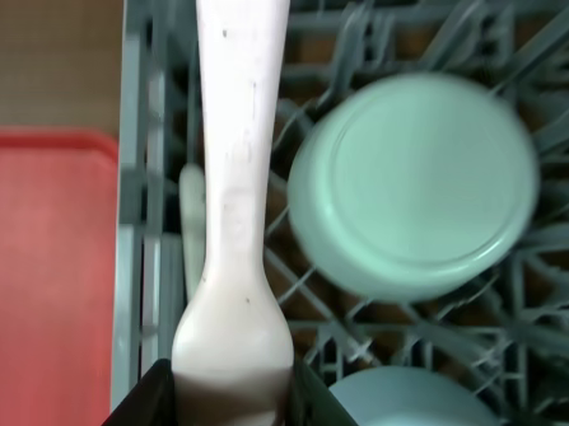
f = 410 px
Input: If the cup were pushed sideways toward the image's nearest edge, would it go right or left?
A. left
B. right
Output: B
Input: If the image were rotated a full 360 degrees, which side would the cup be on, right or left?
A. left
B. right
Output: B
